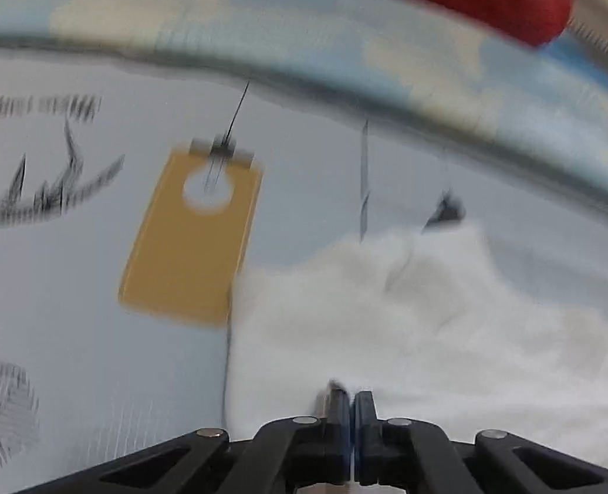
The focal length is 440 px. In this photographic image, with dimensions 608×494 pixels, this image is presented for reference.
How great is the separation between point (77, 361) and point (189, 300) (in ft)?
0.213

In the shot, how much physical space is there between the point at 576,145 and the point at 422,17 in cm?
24.4

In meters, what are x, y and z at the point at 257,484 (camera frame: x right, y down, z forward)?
(-0.009, 0.042, 0.070)

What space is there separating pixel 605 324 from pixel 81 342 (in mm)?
368

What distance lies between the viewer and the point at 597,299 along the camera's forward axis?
30.4cm

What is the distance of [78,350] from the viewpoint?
0.598ft

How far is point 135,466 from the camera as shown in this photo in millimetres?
76

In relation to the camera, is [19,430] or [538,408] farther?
[538,408]

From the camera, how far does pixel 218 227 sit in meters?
0.243

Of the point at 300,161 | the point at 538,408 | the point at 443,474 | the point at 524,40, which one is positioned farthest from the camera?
the point at 524,40

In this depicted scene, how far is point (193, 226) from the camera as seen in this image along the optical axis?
23.8 centimetres

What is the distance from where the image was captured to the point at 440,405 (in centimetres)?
18.7

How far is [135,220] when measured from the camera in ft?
0.756

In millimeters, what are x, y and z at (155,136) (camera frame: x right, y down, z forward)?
(-98, -74, 270)

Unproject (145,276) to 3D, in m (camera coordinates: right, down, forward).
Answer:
(-0.082, 0.013, 0.214)

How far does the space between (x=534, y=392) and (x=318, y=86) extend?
27.6 centimetres

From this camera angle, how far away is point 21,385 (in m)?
0.164

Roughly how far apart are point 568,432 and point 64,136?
35.2cm

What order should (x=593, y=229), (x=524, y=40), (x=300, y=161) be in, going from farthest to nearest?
(x=524, y=40), (x=593, y=229), (x=300, y=161)

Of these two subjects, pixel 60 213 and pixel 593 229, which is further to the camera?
pixel 593 229

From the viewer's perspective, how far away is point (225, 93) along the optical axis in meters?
0.312

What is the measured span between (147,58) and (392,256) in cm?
25.2

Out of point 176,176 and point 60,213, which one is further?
point 176,176
